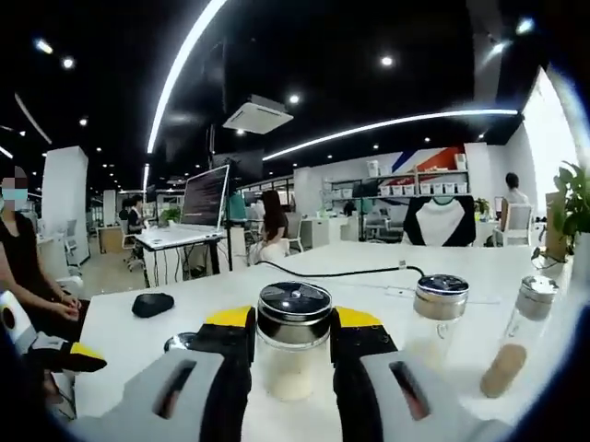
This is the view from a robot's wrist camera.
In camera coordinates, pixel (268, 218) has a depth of 7.6 feet.
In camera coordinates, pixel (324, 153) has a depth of 18.3 feet.
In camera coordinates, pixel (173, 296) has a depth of 1.2 feet.
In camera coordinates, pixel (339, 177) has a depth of 18.1 feet.
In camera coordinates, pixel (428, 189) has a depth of 12.3 feet.
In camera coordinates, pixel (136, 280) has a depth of 6.8 feet.
